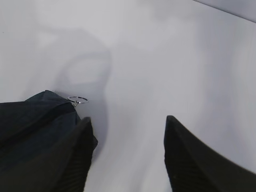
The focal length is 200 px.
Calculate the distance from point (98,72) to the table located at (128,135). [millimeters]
roughly 127 millimeters
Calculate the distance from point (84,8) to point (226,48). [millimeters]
roughly 278 millimeters
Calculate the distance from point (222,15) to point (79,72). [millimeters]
roughly 286 millimeters
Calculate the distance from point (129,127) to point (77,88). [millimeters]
roughly 120 millimeters
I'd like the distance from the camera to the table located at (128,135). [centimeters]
It's 34.3 centimeters away.
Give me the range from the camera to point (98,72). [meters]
I'd estimate 0.366 meters.
